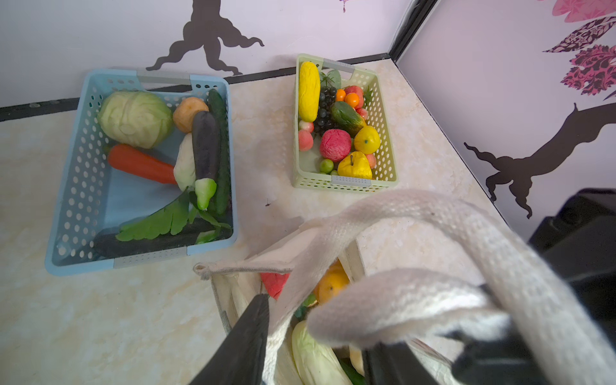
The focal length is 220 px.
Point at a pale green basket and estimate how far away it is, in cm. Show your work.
Position in the image: (364, 78)
Opposite edges: (294, 122), (386, 124)
Span in the image = sqrt((386 - 294)^2 + (124 - 122)^2) = 92 px
Real span: about 21.0 cm
Depth = focal length * real span / span in the image = 220 * 21.0 / 92 = 50.2 cm
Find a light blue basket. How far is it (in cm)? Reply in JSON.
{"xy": [103, 197], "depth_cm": 34.1}
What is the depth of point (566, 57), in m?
0.451
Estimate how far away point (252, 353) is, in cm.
7.4
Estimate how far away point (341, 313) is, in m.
0.067
